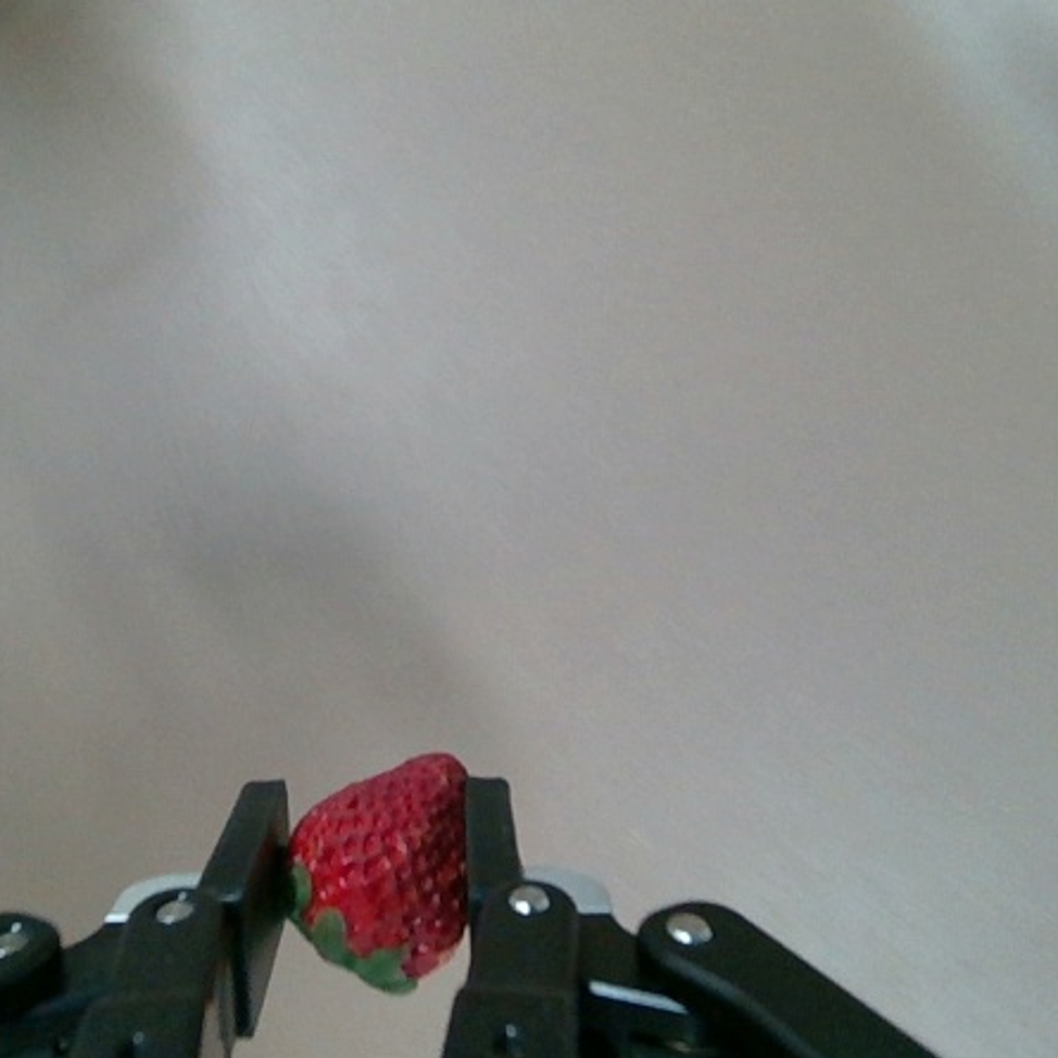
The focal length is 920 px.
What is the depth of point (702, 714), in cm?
30.6
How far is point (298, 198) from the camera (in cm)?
36.7
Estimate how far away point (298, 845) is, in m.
0.142
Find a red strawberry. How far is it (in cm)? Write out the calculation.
Pixel: (379, 852)
Opposite edges: (379, 776), (379, 987)
Apparent size = 987 - 776 = 211 px
True size ≈ 3.1 cm
Depth = focal length · true size / apparent size = 920 · 3.1 / 211 = 13.5 cm
